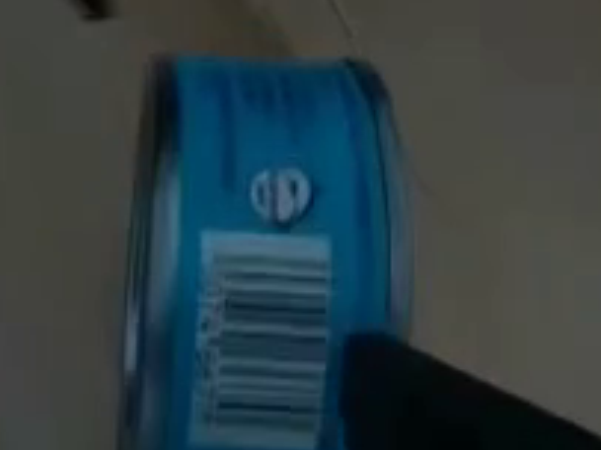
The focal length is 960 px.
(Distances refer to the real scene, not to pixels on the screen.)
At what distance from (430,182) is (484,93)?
30mm

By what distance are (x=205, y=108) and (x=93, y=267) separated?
8.3 cm

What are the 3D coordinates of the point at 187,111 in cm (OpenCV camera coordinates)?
(-1.6, -1.6, 13.5)

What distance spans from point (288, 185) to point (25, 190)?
0.099m

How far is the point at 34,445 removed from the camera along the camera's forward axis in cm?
18.9

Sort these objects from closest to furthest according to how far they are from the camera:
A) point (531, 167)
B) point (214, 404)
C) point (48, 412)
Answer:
point (214, 404)
point (48, 412)
point (531, 167)

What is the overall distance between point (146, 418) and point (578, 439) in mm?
63

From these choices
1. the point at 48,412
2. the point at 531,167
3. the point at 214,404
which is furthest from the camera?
the point at 531,167

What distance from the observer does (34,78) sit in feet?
0.731

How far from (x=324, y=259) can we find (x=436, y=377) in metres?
0.037

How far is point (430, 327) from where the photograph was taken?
0.727ft

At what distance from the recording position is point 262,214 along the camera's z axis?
0.130 metres

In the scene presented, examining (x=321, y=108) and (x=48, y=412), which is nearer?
(x=321, y=108)

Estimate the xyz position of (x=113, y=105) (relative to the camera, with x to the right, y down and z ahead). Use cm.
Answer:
(-4.4, -2.9, 22.5)

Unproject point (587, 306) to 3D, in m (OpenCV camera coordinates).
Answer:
(0.061, 0.018, 0.233)

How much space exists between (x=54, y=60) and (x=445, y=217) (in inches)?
3.87

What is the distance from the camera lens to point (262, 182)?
5.17 inches

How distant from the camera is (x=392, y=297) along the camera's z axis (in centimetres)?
13.4

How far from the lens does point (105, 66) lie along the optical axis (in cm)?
22.9

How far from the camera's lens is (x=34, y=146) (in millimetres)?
216

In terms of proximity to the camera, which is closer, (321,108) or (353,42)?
(321,108)

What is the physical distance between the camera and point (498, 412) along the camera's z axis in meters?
0.088

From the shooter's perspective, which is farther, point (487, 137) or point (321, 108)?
point (487, 137)
